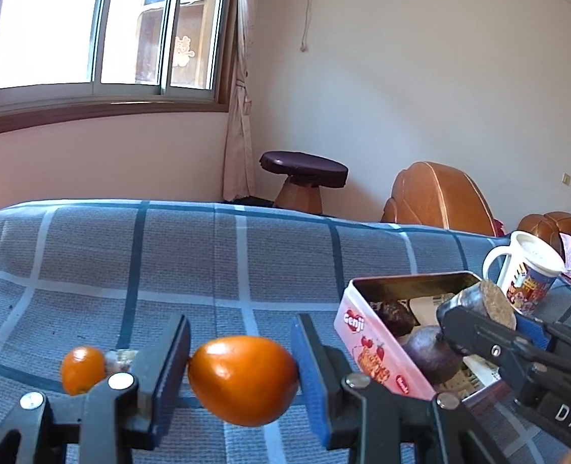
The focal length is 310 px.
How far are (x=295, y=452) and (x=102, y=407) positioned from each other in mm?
145

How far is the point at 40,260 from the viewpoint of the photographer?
0.751 ft

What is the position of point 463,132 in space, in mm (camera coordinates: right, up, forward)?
(1463, 801, 2104)

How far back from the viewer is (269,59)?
2264mm

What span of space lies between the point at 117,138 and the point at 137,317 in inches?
50.84

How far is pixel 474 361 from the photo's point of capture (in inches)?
9.90

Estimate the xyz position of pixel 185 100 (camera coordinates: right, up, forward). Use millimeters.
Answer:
(-594, 827, 1720)

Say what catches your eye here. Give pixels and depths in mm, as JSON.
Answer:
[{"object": "smaller orange fruit", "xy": [82, 369], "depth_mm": 142}, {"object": "tin", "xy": [369, 344], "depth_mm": 224}, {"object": "oval orange fruit", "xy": [243, 381], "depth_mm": 88}]

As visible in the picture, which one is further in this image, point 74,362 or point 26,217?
point 26,217

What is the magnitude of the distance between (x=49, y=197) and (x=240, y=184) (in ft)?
5.352

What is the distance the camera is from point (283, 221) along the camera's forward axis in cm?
33.6

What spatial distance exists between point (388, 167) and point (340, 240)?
7.328 feet

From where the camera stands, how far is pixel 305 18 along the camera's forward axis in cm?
207.9

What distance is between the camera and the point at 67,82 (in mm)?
904

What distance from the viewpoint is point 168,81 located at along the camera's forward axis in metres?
1.534

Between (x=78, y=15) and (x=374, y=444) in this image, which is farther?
(x=78, y=15)

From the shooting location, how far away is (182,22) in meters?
1.539
